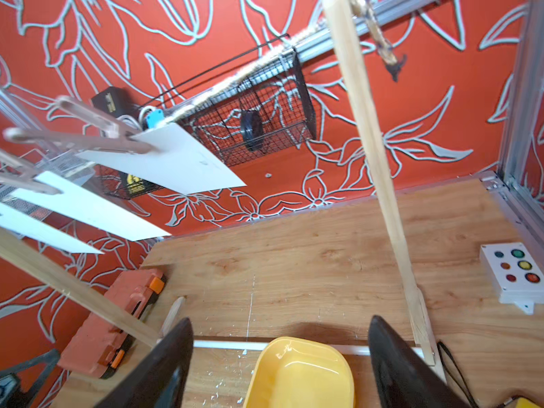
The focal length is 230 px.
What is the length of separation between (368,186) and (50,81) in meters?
0.903

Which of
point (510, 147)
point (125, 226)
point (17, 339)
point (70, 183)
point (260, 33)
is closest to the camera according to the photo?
point (70, 183)

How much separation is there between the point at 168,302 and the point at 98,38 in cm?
65.4

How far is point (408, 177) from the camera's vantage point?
630 millimetres

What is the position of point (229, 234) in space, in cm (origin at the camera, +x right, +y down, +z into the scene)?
(-14.8, 9.8, 80.9)

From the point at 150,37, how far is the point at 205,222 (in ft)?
1.853

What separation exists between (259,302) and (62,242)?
1.278ft

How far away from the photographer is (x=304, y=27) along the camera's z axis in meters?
0.434

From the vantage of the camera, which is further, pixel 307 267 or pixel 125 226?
pixel 307 267

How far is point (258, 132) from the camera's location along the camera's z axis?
488 millimetres

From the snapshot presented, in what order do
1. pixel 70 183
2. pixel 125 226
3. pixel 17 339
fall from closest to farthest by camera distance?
pixel 70 183 < pixel 125 226 < pixel 17 339

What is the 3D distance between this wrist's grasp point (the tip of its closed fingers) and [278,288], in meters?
0.490

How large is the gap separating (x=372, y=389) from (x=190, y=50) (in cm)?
68.7

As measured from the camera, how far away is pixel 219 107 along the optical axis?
0.570 m

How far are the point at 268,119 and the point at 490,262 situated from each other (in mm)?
507

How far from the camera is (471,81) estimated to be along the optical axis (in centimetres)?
46.5

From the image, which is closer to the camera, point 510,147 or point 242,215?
point 510,147

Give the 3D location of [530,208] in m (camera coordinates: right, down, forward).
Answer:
(0.538, 0.008, 0.449)

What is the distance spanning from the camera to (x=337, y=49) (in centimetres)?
10.8

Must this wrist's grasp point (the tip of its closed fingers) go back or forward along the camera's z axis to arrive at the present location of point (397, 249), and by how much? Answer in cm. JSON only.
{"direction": "forward", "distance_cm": 8.7}

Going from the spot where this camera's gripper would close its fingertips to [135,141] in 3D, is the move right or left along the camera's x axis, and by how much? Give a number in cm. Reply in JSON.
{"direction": "left", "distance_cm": 11.2}

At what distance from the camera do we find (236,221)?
85.6cm

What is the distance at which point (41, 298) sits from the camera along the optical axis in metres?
0.698

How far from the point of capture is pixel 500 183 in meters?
0.517

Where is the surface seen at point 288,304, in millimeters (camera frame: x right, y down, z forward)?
(39, 212, 522)

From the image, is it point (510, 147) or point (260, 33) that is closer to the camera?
point (260, 33)

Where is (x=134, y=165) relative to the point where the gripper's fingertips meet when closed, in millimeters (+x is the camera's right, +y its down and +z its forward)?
(-134, -83, 124)
